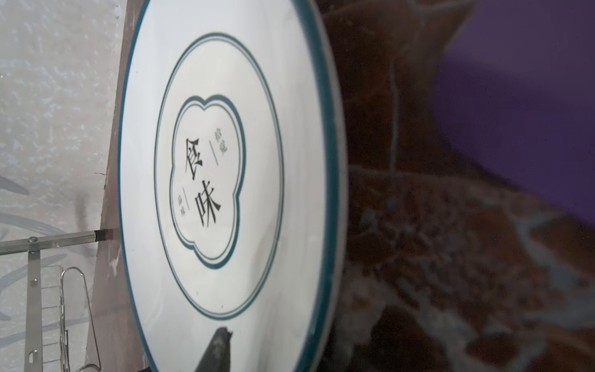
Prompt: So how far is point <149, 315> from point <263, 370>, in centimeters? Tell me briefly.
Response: The segment joining point <149, 315> and point <263, 370> has a length of 11.5 centimeters.

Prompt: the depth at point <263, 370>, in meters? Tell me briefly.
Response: The camera is separated from point <263, 370> by 0.091 meters.

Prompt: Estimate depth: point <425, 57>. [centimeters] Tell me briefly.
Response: Point <425, 57> lies at roughly 7.0 centimeters from the camera.

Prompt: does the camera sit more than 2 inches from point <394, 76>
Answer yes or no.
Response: Yes.

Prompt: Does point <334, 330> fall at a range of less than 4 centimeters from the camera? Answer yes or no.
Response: No.

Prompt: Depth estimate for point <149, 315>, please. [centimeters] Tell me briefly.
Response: From where the picture was taken, point <149, 315> is about 16.5 centimeters away.

